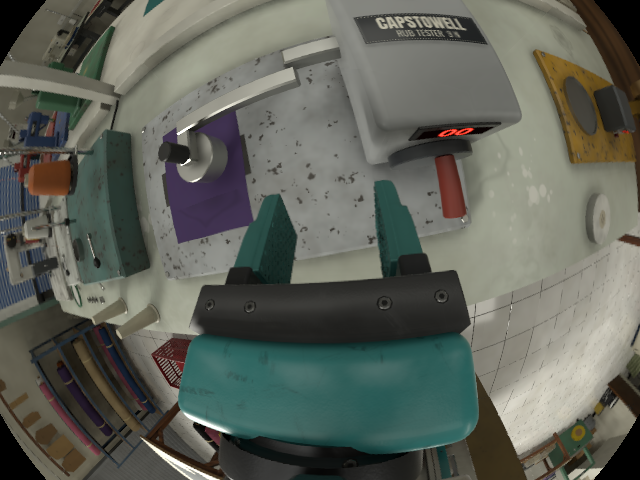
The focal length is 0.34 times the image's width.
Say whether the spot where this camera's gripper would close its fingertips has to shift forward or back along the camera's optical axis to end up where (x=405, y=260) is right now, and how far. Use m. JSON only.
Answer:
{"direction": "back", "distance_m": 0.056}

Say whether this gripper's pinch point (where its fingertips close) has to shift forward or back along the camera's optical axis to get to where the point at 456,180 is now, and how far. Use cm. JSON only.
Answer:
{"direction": "forward", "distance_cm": 1.8}

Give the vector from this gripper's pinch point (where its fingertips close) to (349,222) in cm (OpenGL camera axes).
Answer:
(3.0, 0.5, -14.0)

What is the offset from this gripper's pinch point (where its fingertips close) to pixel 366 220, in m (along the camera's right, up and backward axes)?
(0.051, 0.007, -0.136)

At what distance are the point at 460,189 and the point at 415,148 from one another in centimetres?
5.0

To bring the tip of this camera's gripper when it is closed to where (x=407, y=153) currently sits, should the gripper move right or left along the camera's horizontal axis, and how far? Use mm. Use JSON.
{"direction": "right", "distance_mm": 65}

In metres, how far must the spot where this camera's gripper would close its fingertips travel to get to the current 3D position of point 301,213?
0.152

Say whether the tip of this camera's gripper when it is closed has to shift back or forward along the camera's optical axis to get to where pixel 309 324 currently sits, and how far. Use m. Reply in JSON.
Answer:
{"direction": "back", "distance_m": 0.069}

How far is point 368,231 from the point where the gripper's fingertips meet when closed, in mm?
148

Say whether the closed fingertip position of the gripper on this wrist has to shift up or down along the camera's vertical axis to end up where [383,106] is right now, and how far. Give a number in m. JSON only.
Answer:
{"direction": "up", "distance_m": 0.062}

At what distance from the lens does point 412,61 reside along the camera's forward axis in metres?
0.099

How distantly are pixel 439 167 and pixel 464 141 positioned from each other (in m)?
0.035

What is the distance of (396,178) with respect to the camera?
25.0 cm

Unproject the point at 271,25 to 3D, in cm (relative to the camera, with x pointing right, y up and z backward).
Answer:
(-8.6, 37.9, -24.8)

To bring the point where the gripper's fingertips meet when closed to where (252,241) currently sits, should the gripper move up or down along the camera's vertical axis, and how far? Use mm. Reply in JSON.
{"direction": "down", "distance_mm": 18}

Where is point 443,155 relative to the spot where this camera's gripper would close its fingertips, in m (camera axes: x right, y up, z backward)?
(0.092, 0.051, -0.018)

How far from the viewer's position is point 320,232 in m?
0.278

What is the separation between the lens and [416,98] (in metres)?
0.105

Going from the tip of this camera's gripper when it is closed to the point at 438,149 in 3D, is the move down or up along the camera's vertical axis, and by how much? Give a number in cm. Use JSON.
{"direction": "up", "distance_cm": 5.4}

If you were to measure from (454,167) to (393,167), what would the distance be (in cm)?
5.9
